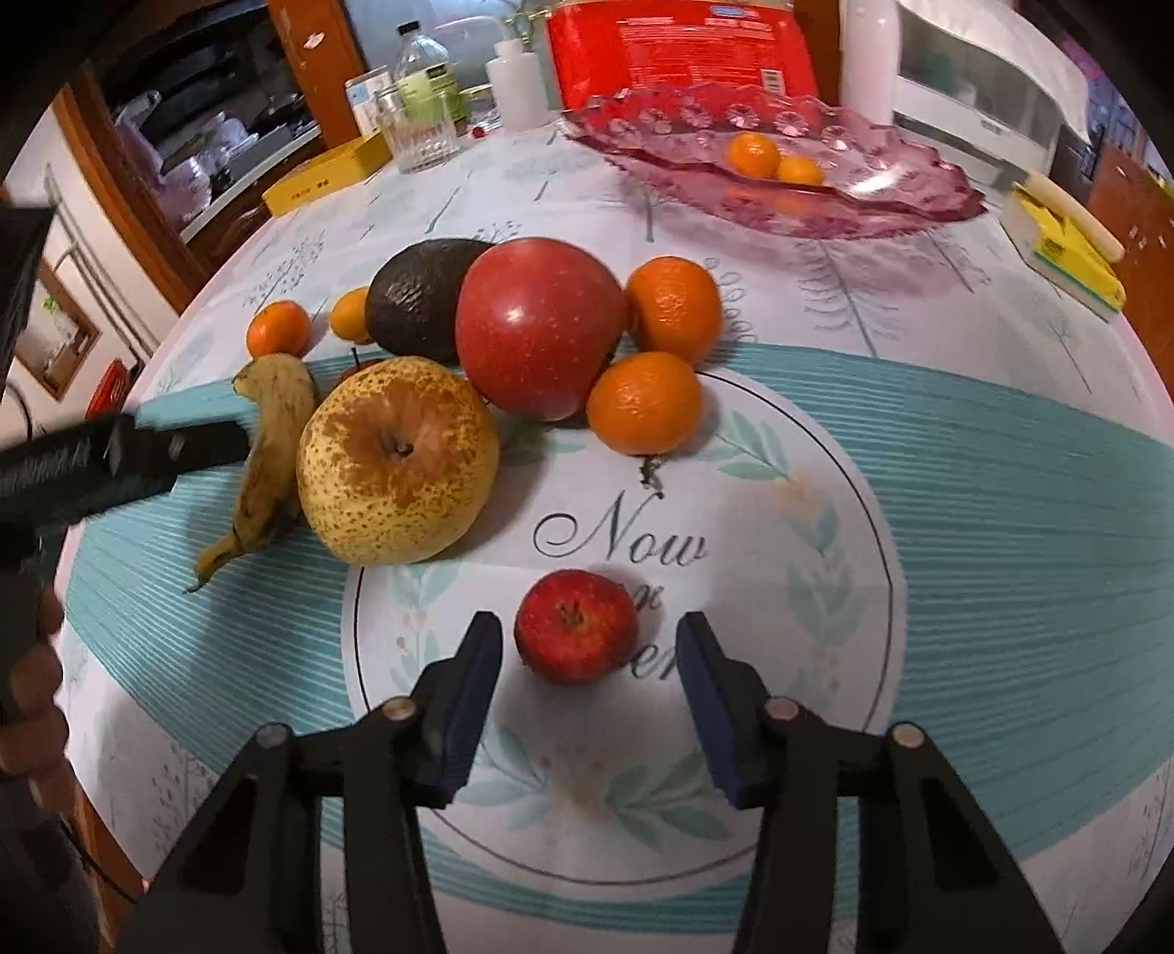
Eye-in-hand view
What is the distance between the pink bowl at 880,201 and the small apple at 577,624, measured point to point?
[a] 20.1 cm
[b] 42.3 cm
a
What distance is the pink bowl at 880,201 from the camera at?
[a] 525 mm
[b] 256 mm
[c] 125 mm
c
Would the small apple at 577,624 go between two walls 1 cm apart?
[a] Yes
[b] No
b
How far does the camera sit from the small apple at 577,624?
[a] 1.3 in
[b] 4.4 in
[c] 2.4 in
b
